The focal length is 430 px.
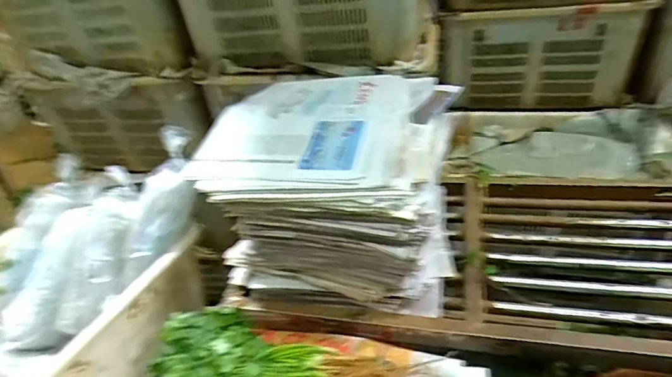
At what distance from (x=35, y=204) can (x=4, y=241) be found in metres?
0.13

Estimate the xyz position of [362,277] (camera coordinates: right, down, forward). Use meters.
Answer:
(0.042, 0.138, 0.662)

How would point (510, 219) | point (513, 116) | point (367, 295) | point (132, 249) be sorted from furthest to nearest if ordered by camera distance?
point (513, 116)
point (132, 249)
point (510, 219)
point (367, 295)

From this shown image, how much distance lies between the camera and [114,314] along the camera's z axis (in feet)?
2.93

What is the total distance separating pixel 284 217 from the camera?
1.989 ft

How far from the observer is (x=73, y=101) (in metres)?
1.42

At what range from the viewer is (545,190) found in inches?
37.15

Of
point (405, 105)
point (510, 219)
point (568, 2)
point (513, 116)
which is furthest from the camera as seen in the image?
point (513, 116)

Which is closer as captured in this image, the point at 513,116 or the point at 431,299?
the point at 431,299

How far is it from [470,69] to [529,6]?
10.48 inches

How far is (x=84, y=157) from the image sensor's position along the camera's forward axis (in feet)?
5.13

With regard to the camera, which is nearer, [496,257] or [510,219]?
[496,257]

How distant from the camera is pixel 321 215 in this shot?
1.915ft

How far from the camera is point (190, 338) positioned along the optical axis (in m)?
0.58

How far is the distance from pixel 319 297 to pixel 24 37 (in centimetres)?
124.8

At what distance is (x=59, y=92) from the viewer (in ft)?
4.65

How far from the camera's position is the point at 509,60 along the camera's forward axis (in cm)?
151.0

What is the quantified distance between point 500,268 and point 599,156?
85.2cm

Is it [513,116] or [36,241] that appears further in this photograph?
[513,116]

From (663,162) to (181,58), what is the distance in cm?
137.9

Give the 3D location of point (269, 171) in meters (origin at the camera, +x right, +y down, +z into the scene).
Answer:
(-0.096, -0.025, 0.616)

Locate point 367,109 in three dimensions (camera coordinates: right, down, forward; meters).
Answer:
(0.053, -0.132, 0.711)

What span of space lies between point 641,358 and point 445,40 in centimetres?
117.4
